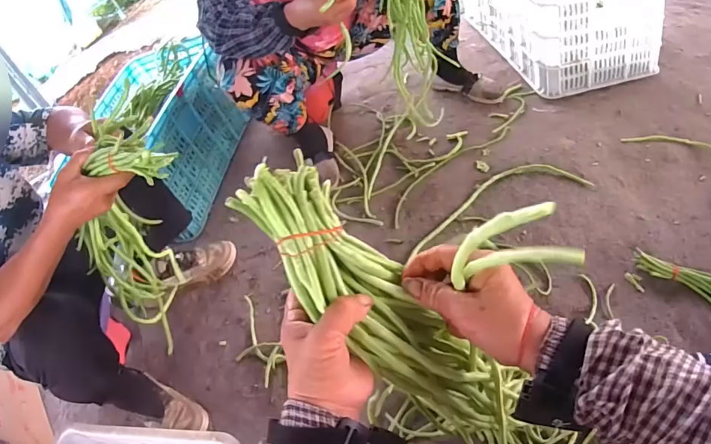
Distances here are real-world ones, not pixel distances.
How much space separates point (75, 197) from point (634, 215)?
0.978 meters

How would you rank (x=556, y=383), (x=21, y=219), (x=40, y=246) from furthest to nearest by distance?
1. (x=21, y=219)
2. (x=40, y=246)
3. (x=556, y=383)

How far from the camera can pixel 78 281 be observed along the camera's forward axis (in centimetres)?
88.1

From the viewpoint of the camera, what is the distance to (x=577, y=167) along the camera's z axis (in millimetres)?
920

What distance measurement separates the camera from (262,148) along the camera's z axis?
130.1cm

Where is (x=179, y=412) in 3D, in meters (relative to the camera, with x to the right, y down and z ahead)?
(-0.368, 0.374, 0.833)

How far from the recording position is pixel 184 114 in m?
1.150

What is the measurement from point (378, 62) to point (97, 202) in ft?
3.562

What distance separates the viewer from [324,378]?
308 mm

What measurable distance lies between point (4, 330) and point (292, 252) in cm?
53.5

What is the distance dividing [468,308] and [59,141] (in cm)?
79.1

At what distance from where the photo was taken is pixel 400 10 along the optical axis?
0.773 metres

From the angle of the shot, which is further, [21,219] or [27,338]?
[21,219]

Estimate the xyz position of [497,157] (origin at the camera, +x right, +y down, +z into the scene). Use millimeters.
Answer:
(326, -160, 1033)

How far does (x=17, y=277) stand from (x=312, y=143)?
2.557 feet

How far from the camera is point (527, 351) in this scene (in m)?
0.302

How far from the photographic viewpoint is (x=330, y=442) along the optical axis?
0.292 metres

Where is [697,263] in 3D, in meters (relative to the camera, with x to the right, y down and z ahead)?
(0.660, 0.045, 0.713)

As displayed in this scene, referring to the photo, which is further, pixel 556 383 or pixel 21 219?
pixel 21 219

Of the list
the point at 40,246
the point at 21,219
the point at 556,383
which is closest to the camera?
the point at 556,383

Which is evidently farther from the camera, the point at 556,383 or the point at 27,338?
the point at 27,338

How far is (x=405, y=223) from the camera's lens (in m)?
0.993

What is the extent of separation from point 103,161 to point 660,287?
0.928 meters
